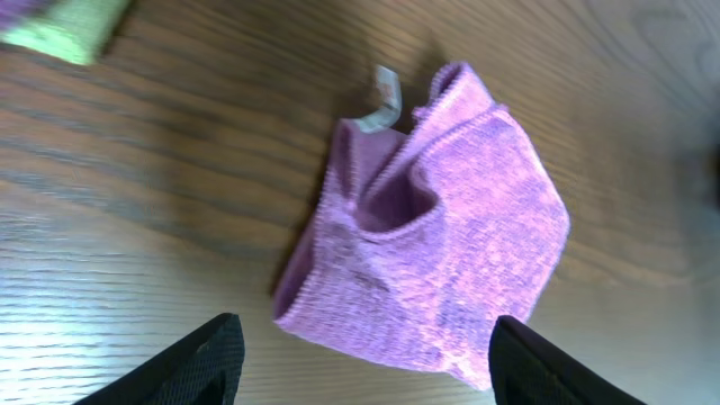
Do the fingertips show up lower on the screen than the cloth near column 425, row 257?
Yes.
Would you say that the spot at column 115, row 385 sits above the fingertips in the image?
No.
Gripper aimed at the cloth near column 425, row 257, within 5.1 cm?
Yes.
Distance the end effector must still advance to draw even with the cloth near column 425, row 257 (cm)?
6.9 cm along the approach axis.
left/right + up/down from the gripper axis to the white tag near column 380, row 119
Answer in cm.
You'd move 0.9 cm right and 2.9 cm up.
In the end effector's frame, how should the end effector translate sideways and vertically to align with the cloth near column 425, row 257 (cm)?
Shift 2.9 cm right and 2.3 cm down.
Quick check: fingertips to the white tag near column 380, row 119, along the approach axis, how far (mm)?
Approx. 111 mm.
